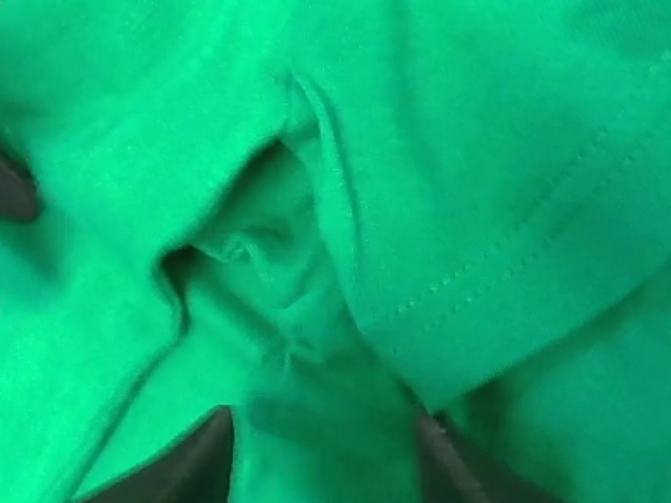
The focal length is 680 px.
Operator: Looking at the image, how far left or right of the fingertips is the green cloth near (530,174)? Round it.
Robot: 0.04 metres to the right
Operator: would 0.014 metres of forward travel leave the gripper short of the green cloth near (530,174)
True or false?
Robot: true
